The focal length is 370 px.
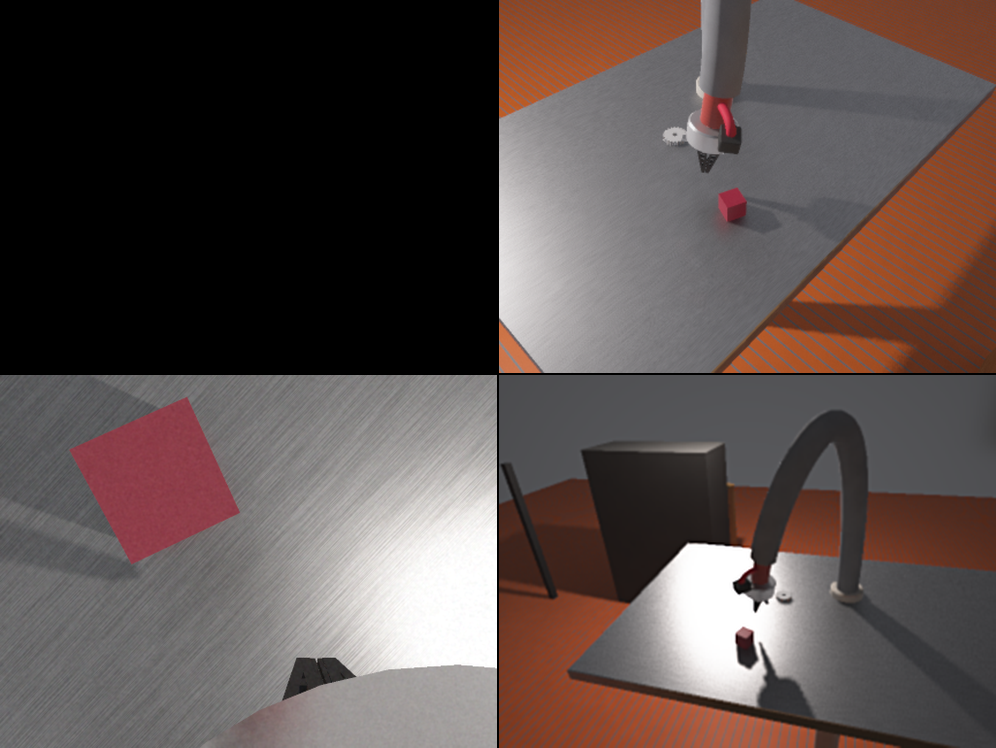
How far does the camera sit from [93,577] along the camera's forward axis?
5.31 inches

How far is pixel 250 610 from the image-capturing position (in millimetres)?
146

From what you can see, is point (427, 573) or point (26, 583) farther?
point (427, 573)

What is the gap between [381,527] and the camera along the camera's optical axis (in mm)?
148

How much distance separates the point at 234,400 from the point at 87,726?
135mm

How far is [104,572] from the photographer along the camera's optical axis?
5.32 inches

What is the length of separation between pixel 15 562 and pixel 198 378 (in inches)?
3.57

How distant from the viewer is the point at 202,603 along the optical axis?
143mm

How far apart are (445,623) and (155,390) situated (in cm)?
14.9

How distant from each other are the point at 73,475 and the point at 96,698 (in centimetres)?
8.4

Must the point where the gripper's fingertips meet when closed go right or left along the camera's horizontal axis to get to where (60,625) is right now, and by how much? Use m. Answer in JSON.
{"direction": "left", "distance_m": 0.089}

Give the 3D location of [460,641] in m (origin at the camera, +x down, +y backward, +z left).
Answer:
(0.035, -0.163, -0.093)

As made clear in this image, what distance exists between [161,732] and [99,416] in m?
0.122

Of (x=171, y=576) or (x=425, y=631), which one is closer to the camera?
(x=171, y=576)

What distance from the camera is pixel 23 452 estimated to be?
0.125 metres

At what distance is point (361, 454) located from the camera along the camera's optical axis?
0.142m

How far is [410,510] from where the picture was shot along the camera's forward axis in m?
0.149

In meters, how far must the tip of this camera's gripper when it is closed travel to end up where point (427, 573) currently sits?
0.074

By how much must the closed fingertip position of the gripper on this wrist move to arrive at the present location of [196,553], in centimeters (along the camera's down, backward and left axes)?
(-3.5, -2.6, 4.0)

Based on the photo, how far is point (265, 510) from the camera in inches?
5.52

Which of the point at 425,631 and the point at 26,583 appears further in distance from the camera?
the point at 425,631

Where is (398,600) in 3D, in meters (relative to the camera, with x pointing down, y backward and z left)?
(0.016, -0.155, -0.063)

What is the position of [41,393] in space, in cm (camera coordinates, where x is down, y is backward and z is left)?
(-5.6, -12.2, 6.8)

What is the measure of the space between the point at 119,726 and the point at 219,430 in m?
0.119
